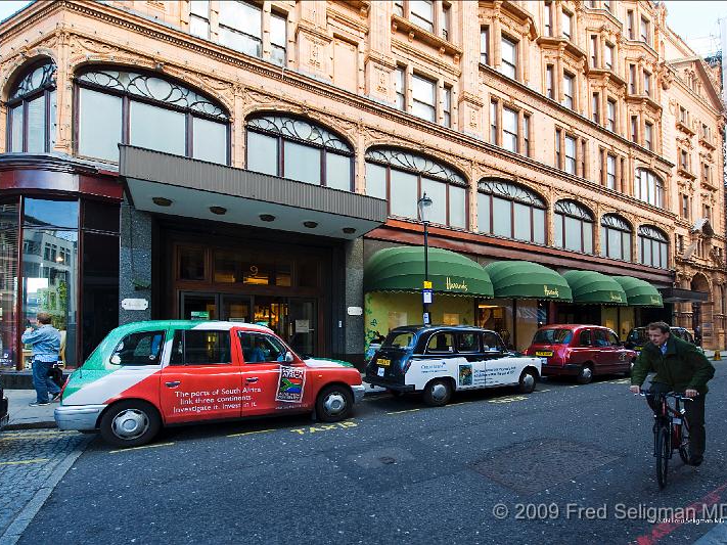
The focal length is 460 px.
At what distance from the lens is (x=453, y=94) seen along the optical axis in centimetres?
2031

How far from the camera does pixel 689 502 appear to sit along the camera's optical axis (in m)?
4.74

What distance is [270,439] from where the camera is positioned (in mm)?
7074

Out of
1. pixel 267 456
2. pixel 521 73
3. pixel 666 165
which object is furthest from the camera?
pixel 666 165

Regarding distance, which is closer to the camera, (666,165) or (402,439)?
(402,439)

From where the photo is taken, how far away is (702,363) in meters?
5.33

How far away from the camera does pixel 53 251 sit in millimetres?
11538

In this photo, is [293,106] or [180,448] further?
[293,106]

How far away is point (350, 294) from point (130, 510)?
11.8m

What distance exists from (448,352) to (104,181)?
9.75 meters

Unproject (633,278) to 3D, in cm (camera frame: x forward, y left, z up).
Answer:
(2670, -1539, -35)

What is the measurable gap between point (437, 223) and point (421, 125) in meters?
3.98

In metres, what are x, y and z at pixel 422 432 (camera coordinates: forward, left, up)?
(7.55, -0.97, -2.62)

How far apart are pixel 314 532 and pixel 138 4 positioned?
14.3 meters

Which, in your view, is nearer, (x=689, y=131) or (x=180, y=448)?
(x=180, y=448)

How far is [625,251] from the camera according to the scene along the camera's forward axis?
28.6 meters

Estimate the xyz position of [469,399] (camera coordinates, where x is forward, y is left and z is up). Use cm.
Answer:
(1093, -251, -300)

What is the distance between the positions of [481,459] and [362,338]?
1016 centimetres

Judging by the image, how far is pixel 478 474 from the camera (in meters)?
5.47

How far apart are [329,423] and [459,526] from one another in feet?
14.1

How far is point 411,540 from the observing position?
3.87 metres

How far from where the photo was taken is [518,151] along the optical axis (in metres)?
22.7

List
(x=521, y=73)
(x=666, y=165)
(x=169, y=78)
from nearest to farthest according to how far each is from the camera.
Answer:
(x=169, y=78) → (x=521, y=73) → (x=666, y=165)
